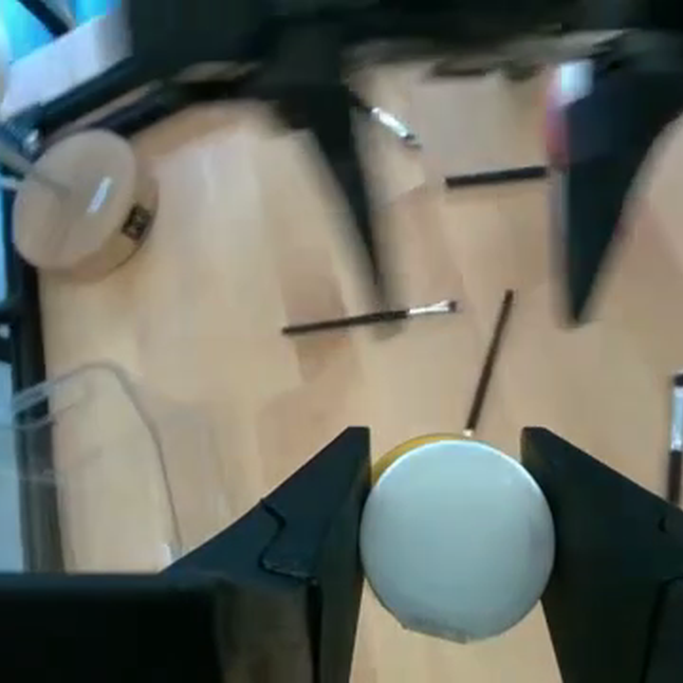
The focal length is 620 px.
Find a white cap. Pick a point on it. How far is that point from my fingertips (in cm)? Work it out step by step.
Where the fingertips would meet: at (442, 454), depth ≈ 11.0 cm
White cap: at (458, 543), depth ≈ 8.3 cm
Forward = object depth − fingertip depth = 8.3 − 11.0 = -2.7 cm
Right of the fingertips ≈ 0.0 cm
Down from the fingertips ≈ 0.8 cm
Straight-line distance = √(forward² + right² + down²) = √((-2.7)² + 0.0² + 0.8²) = 2.8 cm
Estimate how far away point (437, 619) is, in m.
0.082
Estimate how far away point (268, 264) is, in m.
0.515
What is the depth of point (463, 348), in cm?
44.4
